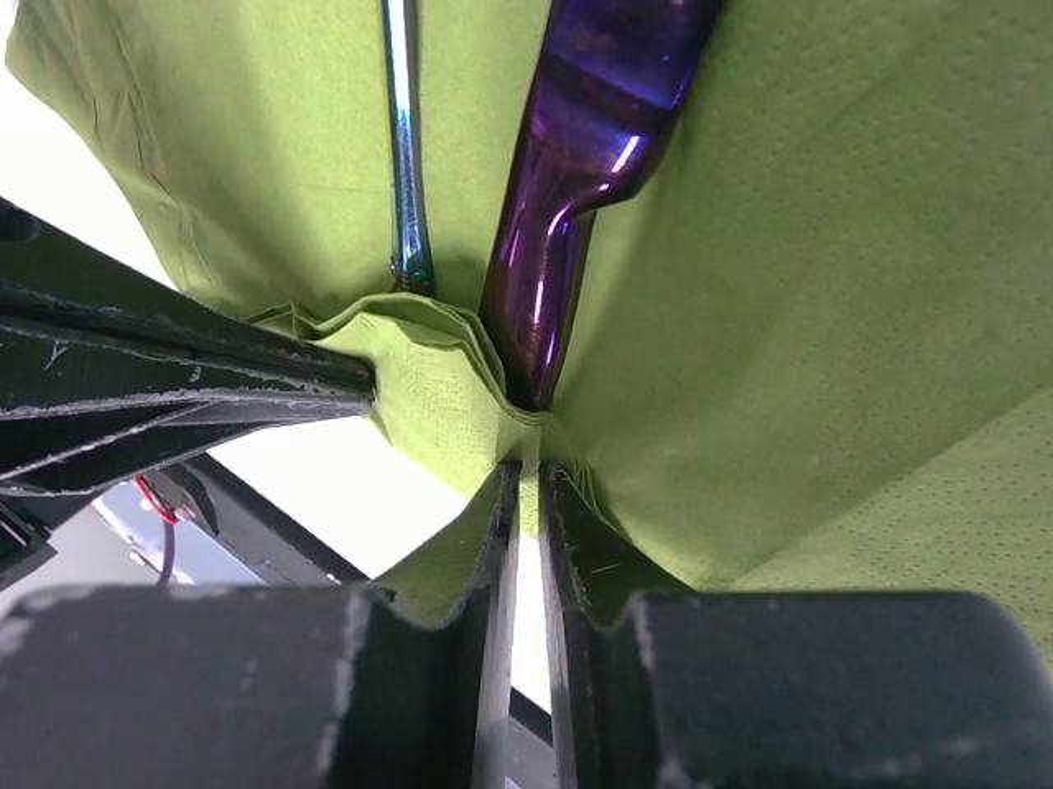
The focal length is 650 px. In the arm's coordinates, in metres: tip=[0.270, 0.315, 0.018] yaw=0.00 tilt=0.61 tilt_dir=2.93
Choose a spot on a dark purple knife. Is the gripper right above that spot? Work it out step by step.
Dark purple knife: pixel (619, 58)
Spot straight below the gripper: (528, 471)
Gap right in the picture ≈ 0.019 m
Gap up in the picture ≈ 0.093 m
Picture right, in the arm's axes = (cos(yaw), sin(yaw)) = (cos(0.00), sin(0.00)) = (1.000, 0.000)
Picture up, in the arm's axes = (-sin(yaw), cos(yaw)) = (0.000, 1.000)
Move = gap right · picture right + gap up · picture up = 0.019 · (1.000, 0.000) + 0.093 · (0.000, 1.000) = (0.019, 0.093) m
Target = tip + move = (0.270, 0.315) + (0.019, 0.093) = (0.289, 0.408) m
Distance to move = √(0.019² + 0.093²) = 0.095 m
Lined up (within 0.02 m)? 0.095 ≥ 0.02, so no
